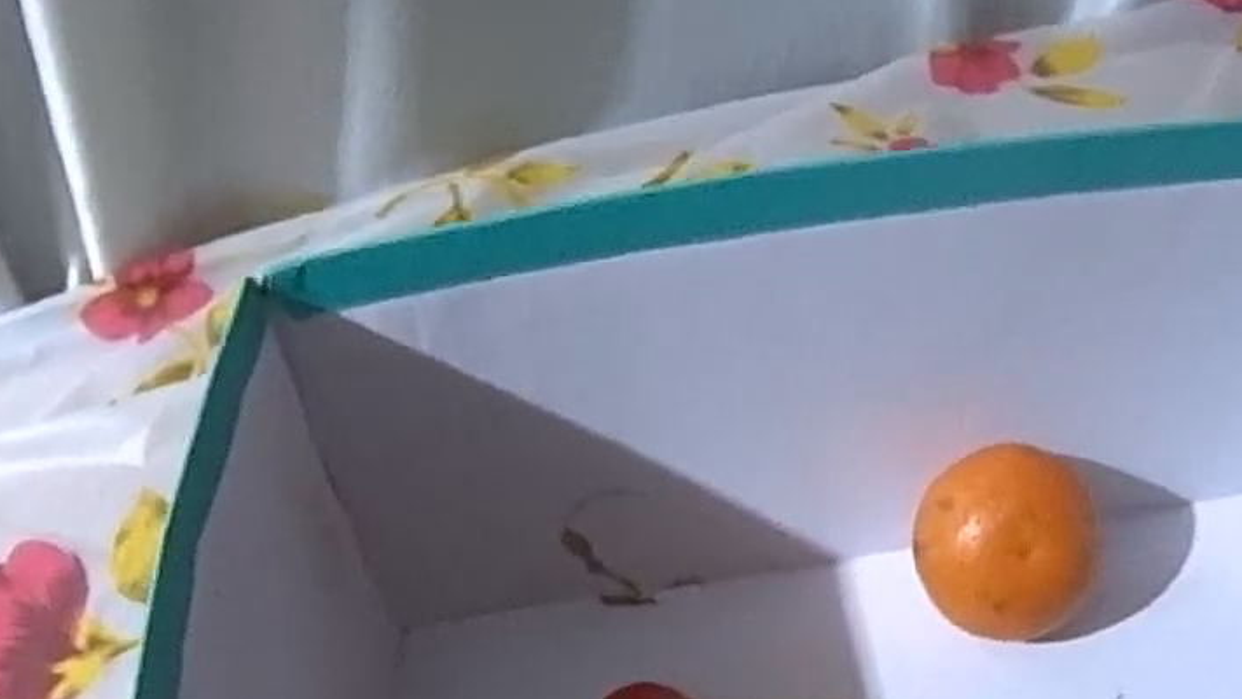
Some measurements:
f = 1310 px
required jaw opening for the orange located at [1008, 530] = 0.040 metres.
